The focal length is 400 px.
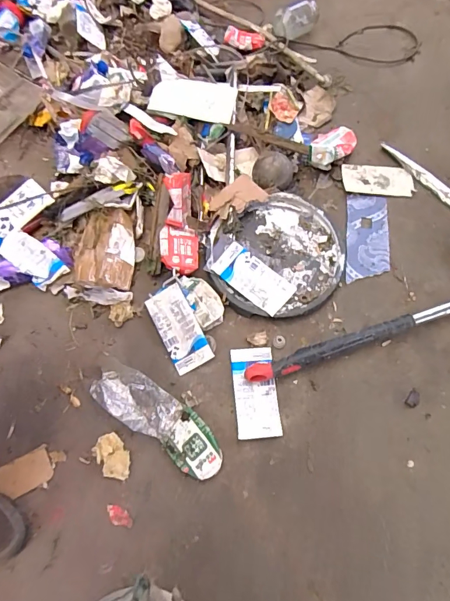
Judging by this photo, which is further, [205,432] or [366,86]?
[366,86]

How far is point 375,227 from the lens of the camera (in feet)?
2.902

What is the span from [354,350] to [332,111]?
62.3cm

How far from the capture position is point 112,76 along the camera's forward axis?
3.257ft

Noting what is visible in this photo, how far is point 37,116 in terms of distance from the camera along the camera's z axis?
998 mm

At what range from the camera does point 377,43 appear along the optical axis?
3.554 ft

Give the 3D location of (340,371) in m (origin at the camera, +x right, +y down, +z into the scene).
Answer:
(0.229, 0.140, 0.782)

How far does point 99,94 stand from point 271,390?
0.798 m

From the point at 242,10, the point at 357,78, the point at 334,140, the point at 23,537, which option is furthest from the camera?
the point at 242,10

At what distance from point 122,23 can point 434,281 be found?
1.090 m

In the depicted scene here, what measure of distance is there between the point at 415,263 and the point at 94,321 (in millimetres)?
701

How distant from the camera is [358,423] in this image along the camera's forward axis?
2.437 ft

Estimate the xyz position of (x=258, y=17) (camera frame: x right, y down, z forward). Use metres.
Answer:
(0.098, -0.822, 1.124)

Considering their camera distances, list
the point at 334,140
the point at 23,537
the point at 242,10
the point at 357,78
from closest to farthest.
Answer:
1. the point at 23,537
2. the point at 334,140
3. the point at 357,78
4. the point at 242,10

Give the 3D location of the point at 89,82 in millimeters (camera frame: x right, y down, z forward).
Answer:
(-338, -545, 979)

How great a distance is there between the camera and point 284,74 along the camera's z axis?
101.3 centimetres

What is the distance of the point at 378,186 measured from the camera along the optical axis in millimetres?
918

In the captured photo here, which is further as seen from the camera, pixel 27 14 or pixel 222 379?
pixel 27 14

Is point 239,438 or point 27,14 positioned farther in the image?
point 27,14

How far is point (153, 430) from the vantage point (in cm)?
74.9

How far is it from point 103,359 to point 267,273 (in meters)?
0.378

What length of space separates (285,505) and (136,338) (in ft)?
1.380

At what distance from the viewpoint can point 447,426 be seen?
73.9 cm
